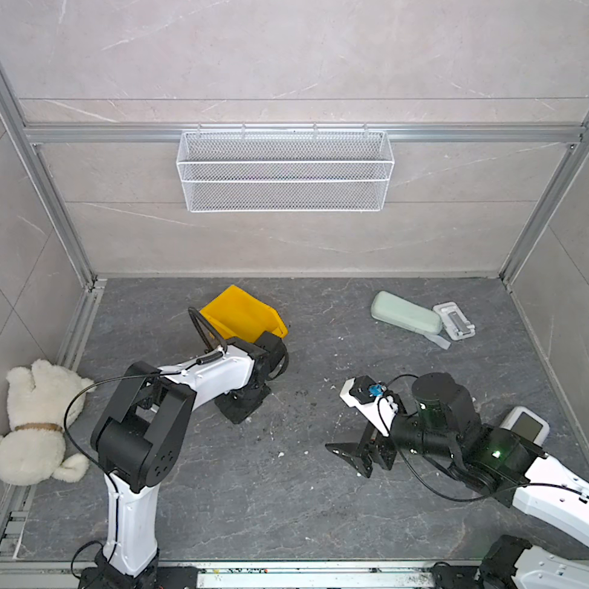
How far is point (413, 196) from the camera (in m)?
1.071
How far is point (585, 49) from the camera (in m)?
0.831
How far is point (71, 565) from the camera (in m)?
0.754
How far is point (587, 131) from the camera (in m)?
0.927
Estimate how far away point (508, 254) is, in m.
1.225
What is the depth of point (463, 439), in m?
0.568
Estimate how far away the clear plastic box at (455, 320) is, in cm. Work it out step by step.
Edge pixels: (443, 302), (467, 339)
Real size ≈ 11.3 cm
Size in pixels = √((467 − 443)² + (339 − 302)²) = 44 px
Focal length ≈ 440 px
Distance = focal length × real size ÷ size in pixels = 440 × 11.3 ÷ 44 = 113.0 cm
